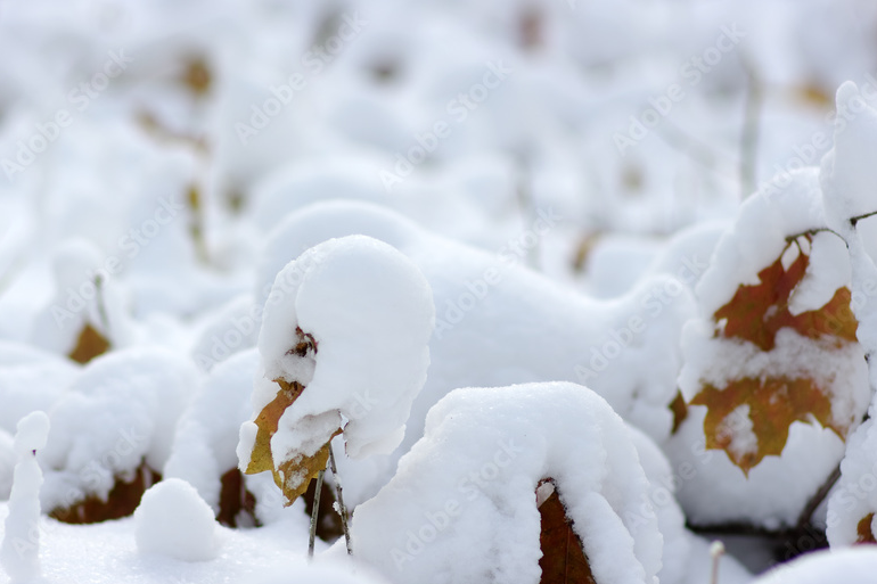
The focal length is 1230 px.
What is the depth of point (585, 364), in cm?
73.6
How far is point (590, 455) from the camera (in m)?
0.581
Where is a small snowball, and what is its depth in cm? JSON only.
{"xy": [175, 523], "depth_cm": 59.0}
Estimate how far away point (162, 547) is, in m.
0.597
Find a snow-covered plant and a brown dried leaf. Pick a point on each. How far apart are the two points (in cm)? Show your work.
Snow-covered plant: pixel (523, 515), depth: about 57.1 cm
Brown dried leaf: pixel (562, 576), depth: about 57.4 cm
Gap across the image: about 3.5 cm
Depth gap = 57.4 - 57.1 = 0.3 cm
Total distance = sqrt(gap across the image^2 + depth gap^2) = sqrt(3.5^2 + 0.3^2) = 3.5 cm
